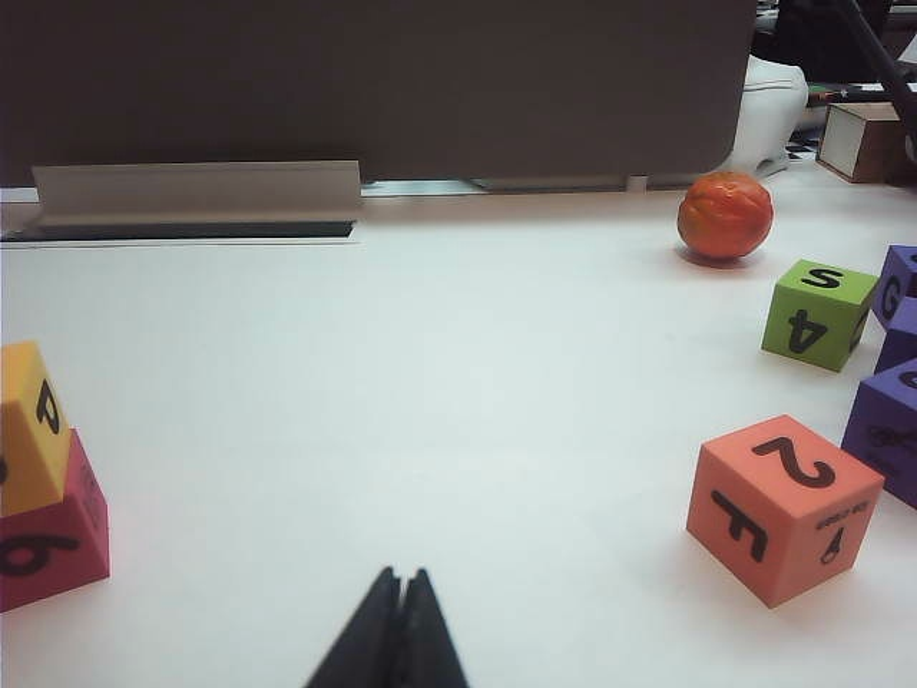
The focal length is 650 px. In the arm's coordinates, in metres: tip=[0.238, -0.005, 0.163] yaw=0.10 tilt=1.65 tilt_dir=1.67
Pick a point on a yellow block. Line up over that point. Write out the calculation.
Yellow block: at (36, 430)
Spot straight below the gripper: below the picture
Gap right in the picture ≈ -0.160 m
Gap up in the picture ≈ 0.137 m
Picture right, in the arm's axes = (cos(yaw), sin(yaw)) = (cos(0.10), sin(0.10)) = (0.995, 0.100)
Picture up, in the arm's axes = (-sin(yaw), cos(yaw)) = (-0.100, 0.995)
Move = gap right × picture right + gap up × picture up = -0.160 × (0.995, 0.100) + 0.137 × (-0.100, 0.995) = (-0.173, 0.120) m
New position = tip + move = (0.238, -0.005) + (-0.173, 0.120) = (0.065, 0.115) m
Length of the move = √((-0.173)² + 0.120²) = 0.211 m
Lined up to begin with (within 0.02 m)? 0.211 ≥ 0.02, so no
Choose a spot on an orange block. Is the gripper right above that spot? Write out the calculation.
Orange block: at (781, 500)
Spot straight below the gripper: below the picture
Gap right in the picture ≈ 0.126 m
Gap up in the picture ≈ 0.131 m
Picture right, in the arm's axes = (cos(yaw), sin(yaw)) = (cos(0.10), sin(0.10)) = (0.995, 0.100)
Picture up, in the arm's axes = (-sin(yaw), cos(yaw)) = (-0.100, 0.995)
Move = gap right × picture right + gap up × picture up = 0.126 × (0.995, 0.100) + 0.131 × (-0.100, 0.995) = (0.112, 0.143) m
New position = tip + move = (0.238, -0.005) + (0.112, 0.143) = (0.350, 0.138) m
Length of the move = √(0.112² + 0.143²) = 0.182 m
Lined up (within 0.02 m)? 0.182 ≥ 0.02, so no
